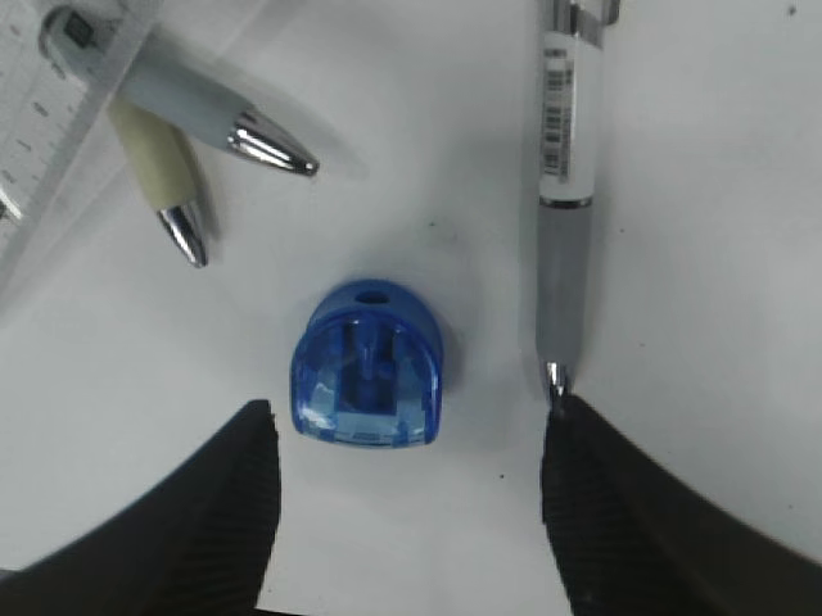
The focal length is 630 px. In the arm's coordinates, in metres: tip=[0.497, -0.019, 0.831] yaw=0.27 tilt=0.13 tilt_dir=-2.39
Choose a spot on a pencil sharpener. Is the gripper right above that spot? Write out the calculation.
Pencil sharpener: pixel (366, 366)
Spot straight below the gripper: (417, 341)
Error right in the image ≈ -0.011 m
Error up in the image ≈ -0.007 m
Image right, in the arm's axes = (cos(yaw), sin(yaw)) = (cos(0.27), sin(0.27)) = (0.964, 0.267)
Image up, in the arm's axes = (-sin(yaw), cos(yaw)) = (-0.267, 0.964)
Move = error right * image right + error up * image up = -0.011 * (0.964, 0.267) + (-0.007) * (-0.267, 0.964) = (-0.009, -0.010) m
New position = tip + move = (0.497, -0.019) + (-0.009, -0.010) = (0.488, -0.029) m
Distance to move = sqrt((-0.009)^2 + (-0.010)^2) = 0.013 m
Lined up (within 0.02 m)? 0.013 < 0.02, so yes
